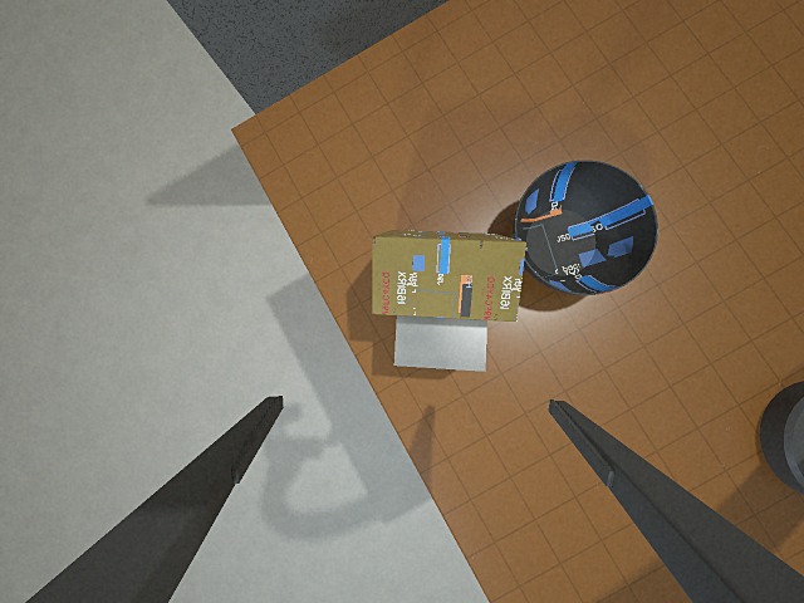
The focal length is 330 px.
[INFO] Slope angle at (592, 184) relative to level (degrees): 67°
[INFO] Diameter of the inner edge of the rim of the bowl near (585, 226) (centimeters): 9.5 cm
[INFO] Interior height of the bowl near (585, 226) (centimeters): 4.2 cm
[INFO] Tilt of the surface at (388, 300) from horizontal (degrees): 19°
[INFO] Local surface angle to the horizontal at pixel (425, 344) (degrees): 0°
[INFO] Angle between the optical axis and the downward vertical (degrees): 6°
